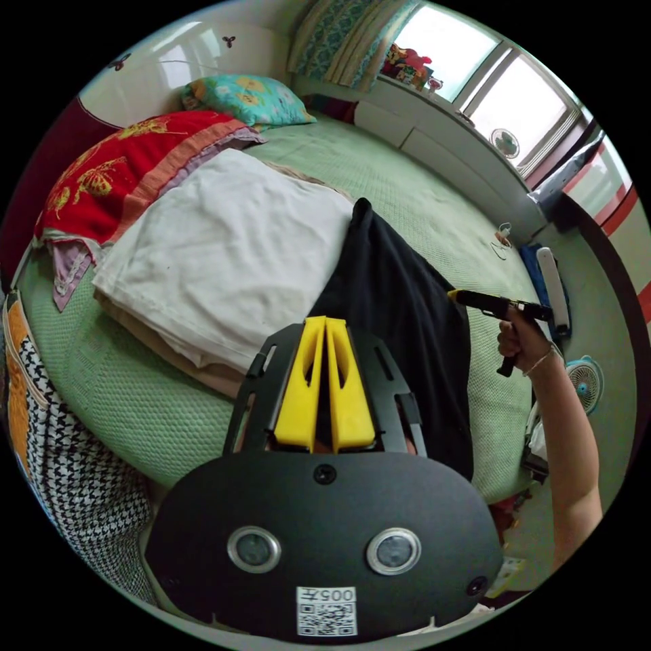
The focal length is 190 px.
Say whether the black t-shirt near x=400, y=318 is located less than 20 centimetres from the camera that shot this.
no
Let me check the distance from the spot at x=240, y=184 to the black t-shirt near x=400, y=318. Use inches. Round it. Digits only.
13
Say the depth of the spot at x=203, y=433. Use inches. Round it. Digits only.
7
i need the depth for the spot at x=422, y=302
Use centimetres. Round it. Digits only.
31
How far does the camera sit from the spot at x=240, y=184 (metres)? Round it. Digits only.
0.22
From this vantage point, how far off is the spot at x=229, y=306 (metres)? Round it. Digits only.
0.19
